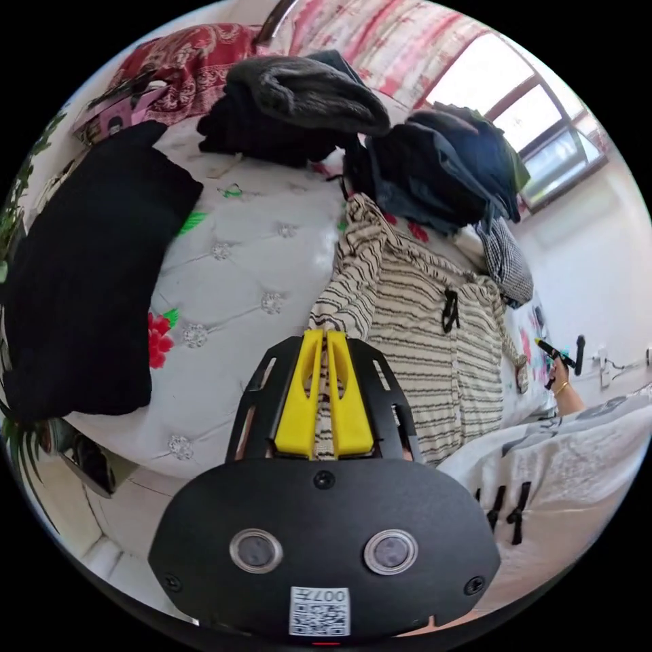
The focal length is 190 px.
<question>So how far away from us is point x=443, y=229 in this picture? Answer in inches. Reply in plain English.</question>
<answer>Point x=443, y=229 is at a depth of 19.6 inches.</answer>
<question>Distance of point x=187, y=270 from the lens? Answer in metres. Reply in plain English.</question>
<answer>Along the camera's viewing axis, point x=187, y=270 is 0.225 metres out.</answer>
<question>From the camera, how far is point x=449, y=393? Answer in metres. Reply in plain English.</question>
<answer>Along the camera's viewing axis, point x=449, y=393 is 0.340 metres out.</answer>
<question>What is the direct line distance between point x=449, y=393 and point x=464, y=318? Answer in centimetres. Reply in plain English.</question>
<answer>The segment joining point x=449, y=393 and point x=464, y=318 has a length of 21.3 centimetres.</answer>
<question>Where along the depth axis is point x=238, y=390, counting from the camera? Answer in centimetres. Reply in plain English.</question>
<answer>Point x=238, y=390 appears at a camera distance of 21.4 centimetres.</answer>
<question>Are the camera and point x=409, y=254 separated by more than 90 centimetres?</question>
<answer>No</answer>
